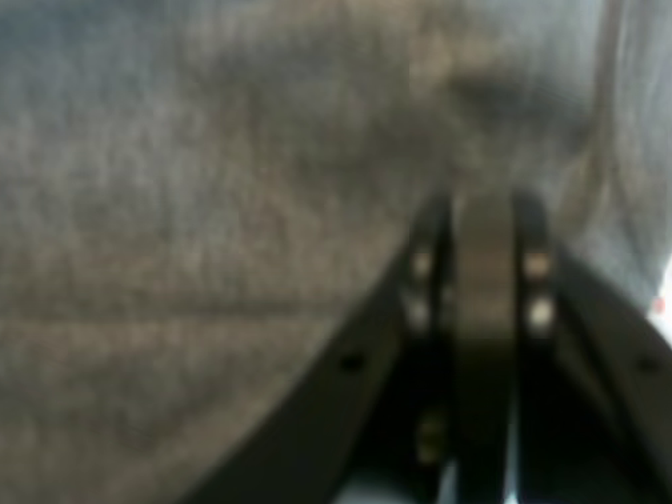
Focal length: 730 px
Q: between the surface at 335,431 and the t-shirt at pixel 40,160 which is further from camera
A: The t-shirt at pixel 40,160.
Q: between the surface at 326,386 and the surface at 123,472 which is further from camera
A: The surface at 123,472.
Q: Give me the range from the camera to the surface at 232,194. Report lengths in cm.
A: Around 19.5 cm.
Q: What is the direct line distance between the surface at 232,194 and the t-shirt at pixel 40,160 (cm)?
A: Around 4.6 cm.
Q: What's the distance to the surface at 300,340 from the camera position (cm)?
A: Around 19.2 cm.
Q: Not the pixel distance, the real one: how far is the surface at 300,340 from the surface at 123,472 (cm)?
A: Around 5.6 cm.
